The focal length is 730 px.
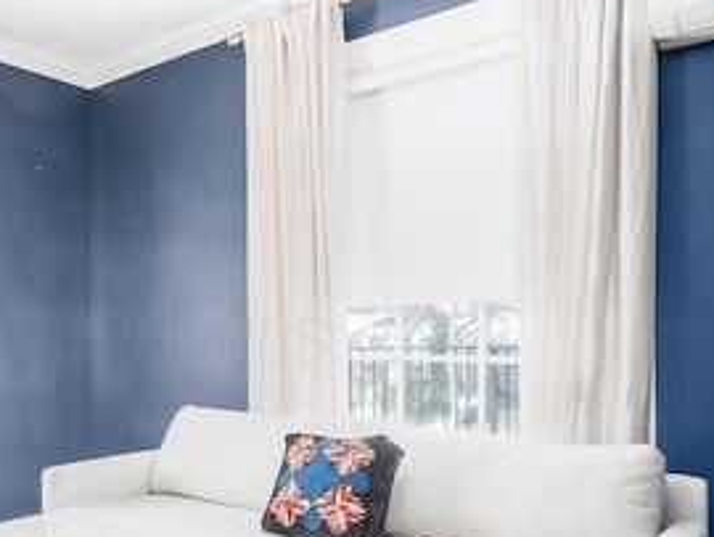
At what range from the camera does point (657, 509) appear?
91.7 inches

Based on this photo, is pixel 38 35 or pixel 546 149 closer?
pixel 546 149

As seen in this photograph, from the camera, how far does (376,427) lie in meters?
2.92

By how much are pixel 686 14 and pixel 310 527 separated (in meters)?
2.02

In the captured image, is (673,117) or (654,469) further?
(673,117)

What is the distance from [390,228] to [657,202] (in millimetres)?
982

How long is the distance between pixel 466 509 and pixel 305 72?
200 centimetres

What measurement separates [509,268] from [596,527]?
1089mm

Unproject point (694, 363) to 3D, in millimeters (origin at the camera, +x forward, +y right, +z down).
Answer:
(2784, 1052, 332)

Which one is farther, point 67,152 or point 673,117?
point 67,152

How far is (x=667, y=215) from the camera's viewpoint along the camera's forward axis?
9.35 ft

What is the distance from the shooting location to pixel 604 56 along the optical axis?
2.82 metres

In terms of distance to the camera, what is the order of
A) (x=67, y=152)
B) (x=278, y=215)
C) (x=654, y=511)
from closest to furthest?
1. (x=654, y=511)
2. (x=278, y=215)
3. (x=67, y=152)

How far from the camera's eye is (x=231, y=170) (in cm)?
383

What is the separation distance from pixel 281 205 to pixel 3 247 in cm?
162

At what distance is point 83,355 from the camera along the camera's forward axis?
166 inches

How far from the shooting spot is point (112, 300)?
4.20m

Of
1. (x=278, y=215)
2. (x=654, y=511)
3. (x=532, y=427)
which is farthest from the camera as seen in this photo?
(x=278, y=215)

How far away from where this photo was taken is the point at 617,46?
2.83m

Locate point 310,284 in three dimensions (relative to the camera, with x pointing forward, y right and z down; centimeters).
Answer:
(338, -23, 8)

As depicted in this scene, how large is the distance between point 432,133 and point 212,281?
4.33ft

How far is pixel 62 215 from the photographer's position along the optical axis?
13.6ft

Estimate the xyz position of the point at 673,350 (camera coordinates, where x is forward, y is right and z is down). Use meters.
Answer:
(2.81, 1.00, 0.29)
